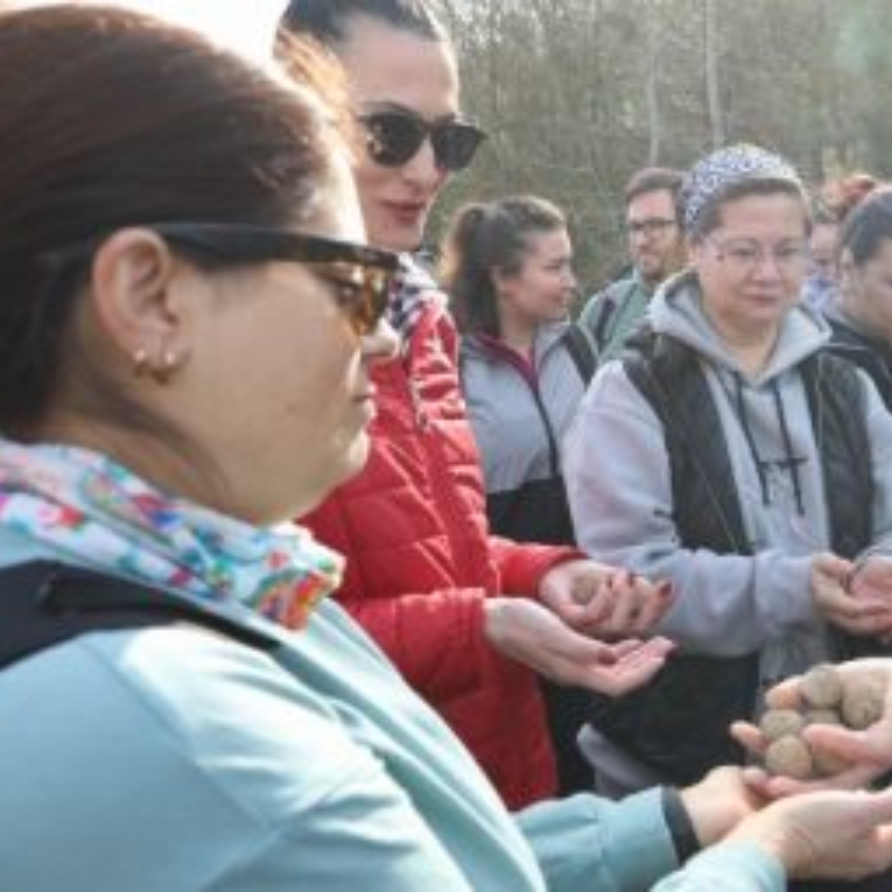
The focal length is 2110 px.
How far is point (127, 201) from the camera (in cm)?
134.7
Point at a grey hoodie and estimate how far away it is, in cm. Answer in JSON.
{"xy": [767, 498], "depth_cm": 238.3}
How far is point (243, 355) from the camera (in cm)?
138.5
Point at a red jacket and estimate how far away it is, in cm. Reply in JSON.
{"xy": [439, 561], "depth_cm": 195.3}
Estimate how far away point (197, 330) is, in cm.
137.4
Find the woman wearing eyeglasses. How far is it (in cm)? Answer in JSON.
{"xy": [746, 484], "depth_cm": 237.0}
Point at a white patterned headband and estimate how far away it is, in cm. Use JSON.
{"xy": [729, 176], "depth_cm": 262.1}
